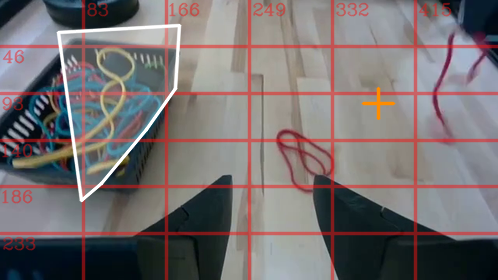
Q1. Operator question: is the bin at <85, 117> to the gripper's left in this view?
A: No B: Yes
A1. B: Yes

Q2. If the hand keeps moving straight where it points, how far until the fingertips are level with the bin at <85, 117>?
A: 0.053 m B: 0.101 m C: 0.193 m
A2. B: 0.101 m

